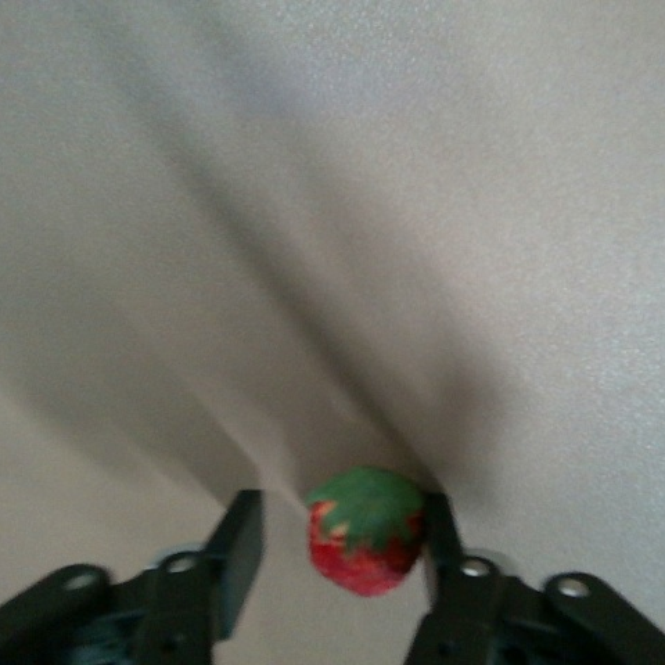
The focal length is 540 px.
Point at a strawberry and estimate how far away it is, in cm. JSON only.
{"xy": [366, 513], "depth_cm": 13.4}
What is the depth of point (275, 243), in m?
0.137
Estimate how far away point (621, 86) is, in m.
0.118
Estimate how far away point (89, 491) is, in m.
0.165
